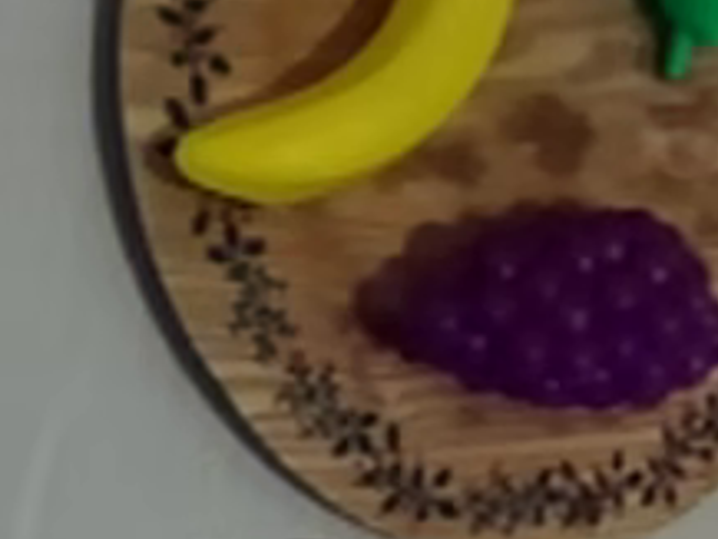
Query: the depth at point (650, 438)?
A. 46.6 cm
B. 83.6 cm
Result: A
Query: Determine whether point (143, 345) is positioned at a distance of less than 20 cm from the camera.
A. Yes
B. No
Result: B
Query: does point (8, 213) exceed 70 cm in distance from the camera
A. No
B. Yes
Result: A
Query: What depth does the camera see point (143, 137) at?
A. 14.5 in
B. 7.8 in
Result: A
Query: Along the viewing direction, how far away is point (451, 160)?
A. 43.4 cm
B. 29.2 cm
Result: A
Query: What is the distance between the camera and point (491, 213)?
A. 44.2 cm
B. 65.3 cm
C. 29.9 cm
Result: A
